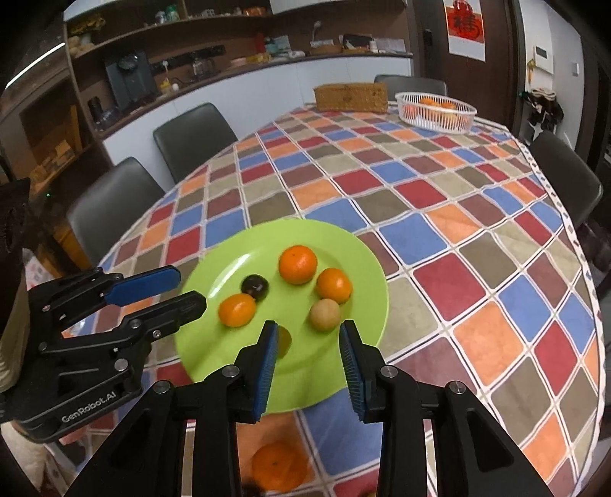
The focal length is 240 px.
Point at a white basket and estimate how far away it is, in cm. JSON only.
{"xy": [457, 121], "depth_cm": 47.8}
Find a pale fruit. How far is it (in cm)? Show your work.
Position in the image: (325, 314)
Edges: (324, 298), (324, 332)
Size in pixels = 332 - 298 = 34 px
True size: about 2.9 cm
Distance = focal length * true size / size in pixels = 240 * 2.9 / 34 = 20.5 cm
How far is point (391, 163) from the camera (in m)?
0.400
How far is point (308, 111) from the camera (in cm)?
76.6
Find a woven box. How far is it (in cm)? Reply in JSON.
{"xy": [363, 97], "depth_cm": 63.5}
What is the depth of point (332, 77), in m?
1.398
